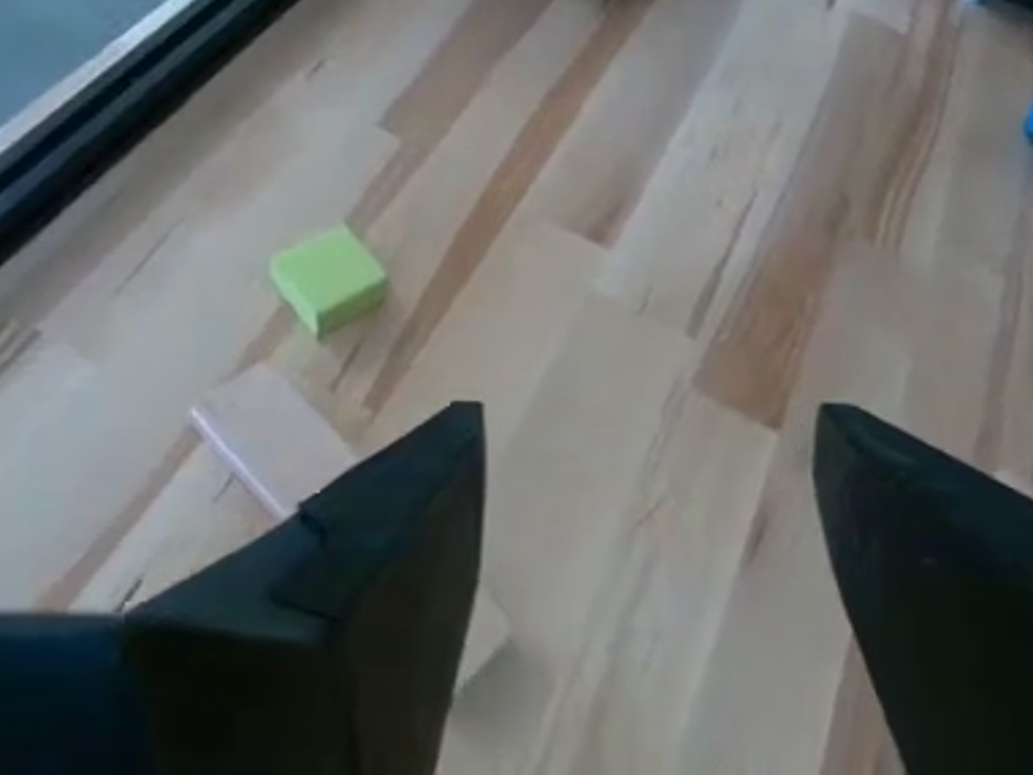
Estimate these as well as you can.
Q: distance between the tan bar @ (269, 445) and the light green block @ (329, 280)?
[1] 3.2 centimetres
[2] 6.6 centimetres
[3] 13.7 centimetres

2

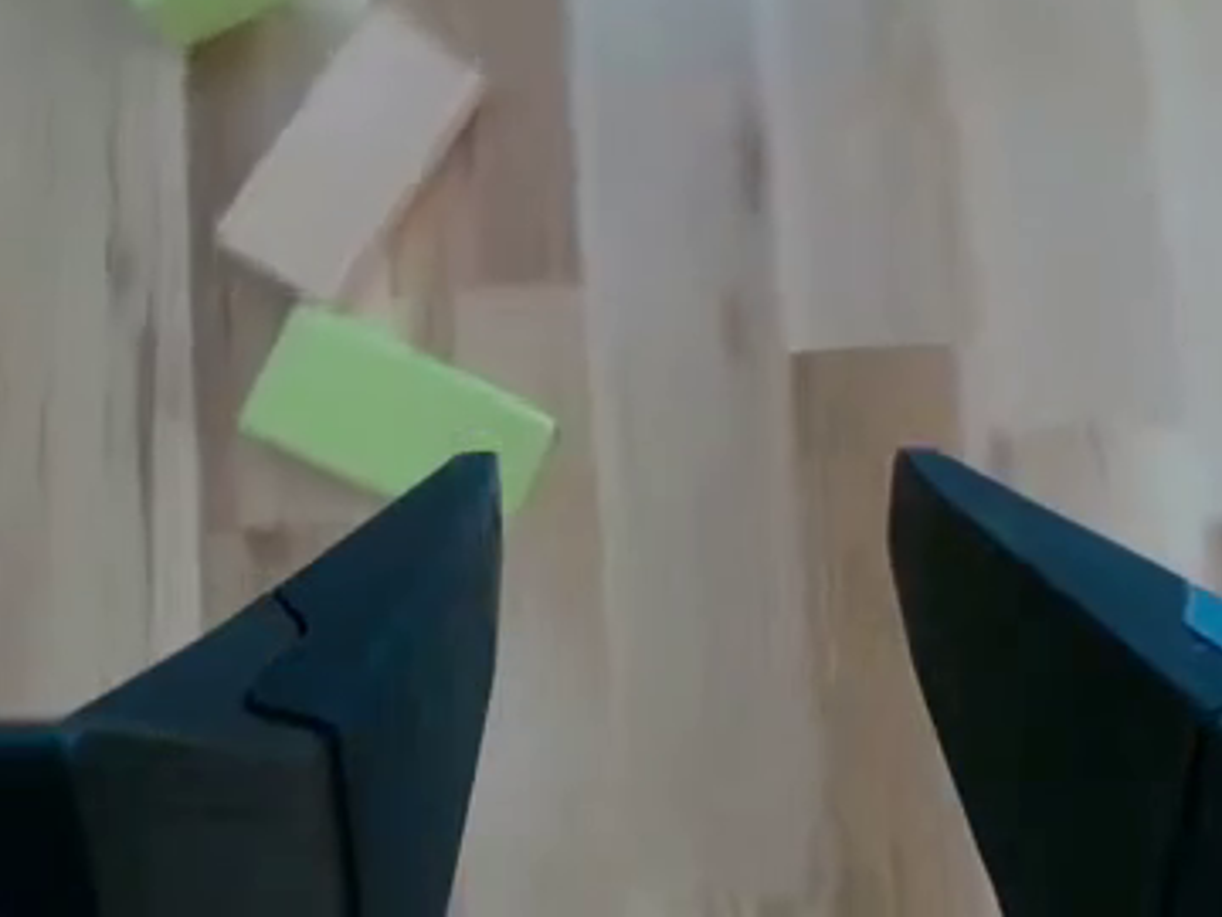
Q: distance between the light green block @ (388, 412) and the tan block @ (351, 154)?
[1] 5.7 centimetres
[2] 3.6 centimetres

1

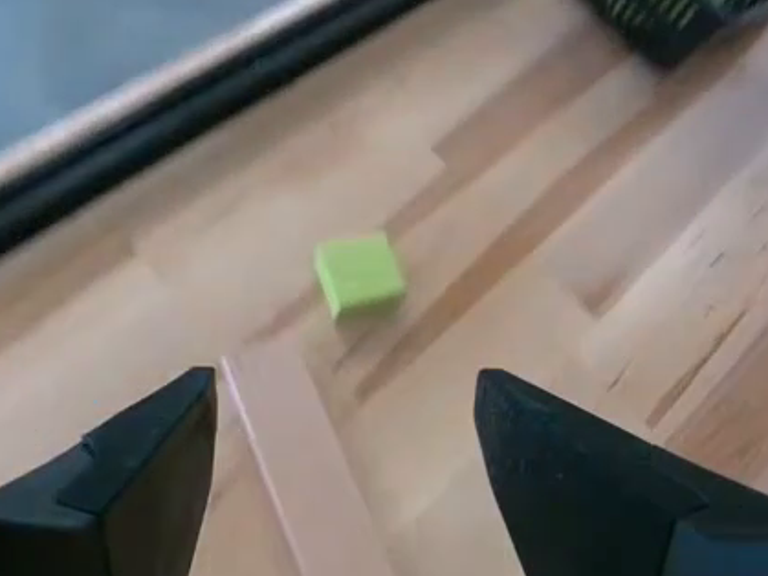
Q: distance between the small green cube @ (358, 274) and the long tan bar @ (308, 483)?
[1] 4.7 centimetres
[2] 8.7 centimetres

2

